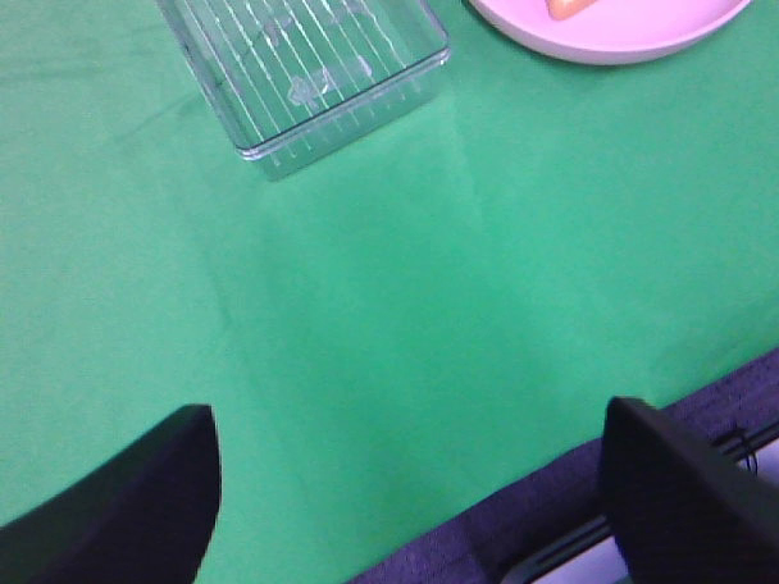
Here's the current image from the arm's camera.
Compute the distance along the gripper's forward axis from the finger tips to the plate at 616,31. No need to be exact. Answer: 32 cm
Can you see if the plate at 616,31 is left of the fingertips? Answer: No
